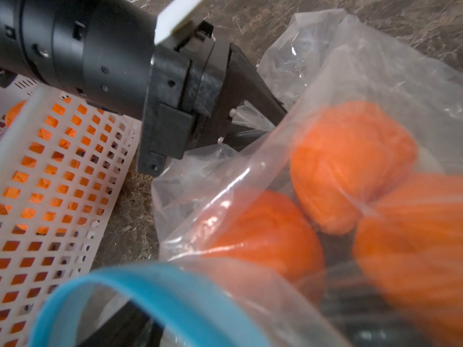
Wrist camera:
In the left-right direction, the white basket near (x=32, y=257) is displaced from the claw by 167 mm to the left.
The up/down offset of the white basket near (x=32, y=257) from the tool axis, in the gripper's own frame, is 29 mm down.
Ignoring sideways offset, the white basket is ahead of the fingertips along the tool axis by 39 mm.
